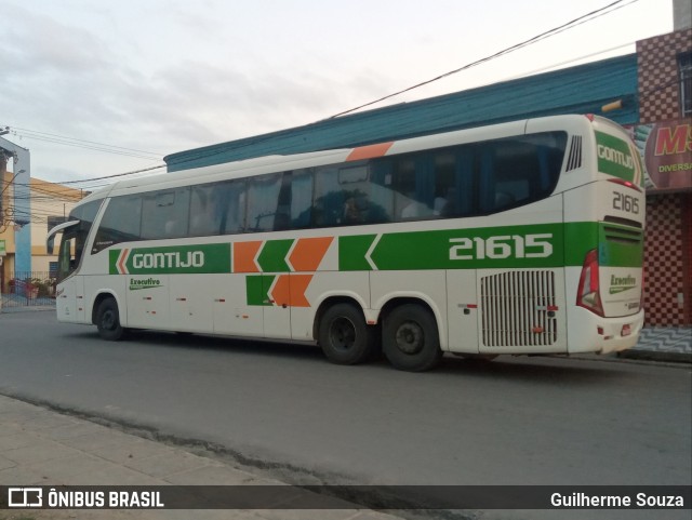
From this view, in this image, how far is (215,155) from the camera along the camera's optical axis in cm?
2464

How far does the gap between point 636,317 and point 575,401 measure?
84.7 inches

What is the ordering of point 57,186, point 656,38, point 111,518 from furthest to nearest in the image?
point 57,186 > point 656,38 > point 111,518

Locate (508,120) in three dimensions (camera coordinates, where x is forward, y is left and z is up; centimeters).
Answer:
(1641, -421, 361)

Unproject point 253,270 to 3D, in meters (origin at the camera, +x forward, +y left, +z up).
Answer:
(12.11, 1.77, -0.21)

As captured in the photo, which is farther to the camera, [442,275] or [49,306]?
[49,306]

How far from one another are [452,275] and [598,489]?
4763 millimetres

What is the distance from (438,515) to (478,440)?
172 cm

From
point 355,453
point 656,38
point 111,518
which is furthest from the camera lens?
point 656,38

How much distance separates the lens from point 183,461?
5.74 m

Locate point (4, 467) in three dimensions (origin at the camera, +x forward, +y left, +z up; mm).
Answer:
(5551, 2988, -1818)

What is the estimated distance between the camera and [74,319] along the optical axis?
53.2 feet

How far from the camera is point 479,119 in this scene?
16922 millimetres

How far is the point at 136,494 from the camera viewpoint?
16.0 feet

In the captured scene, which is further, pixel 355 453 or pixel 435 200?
pixel 435 200

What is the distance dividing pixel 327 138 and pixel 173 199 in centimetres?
818

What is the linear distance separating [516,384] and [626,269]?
7.45 feet

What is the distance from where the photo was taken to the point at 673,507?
15.3 feet

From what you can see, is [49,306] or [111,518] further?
[49,306]

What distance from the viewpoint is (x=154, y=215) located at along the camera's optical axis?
46.3ft

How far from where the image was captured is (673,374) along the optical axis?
9680 millimetres

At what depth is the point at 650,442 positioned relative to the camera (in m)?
6.07

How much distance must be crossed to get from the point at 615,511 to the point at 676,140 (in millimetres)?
10956
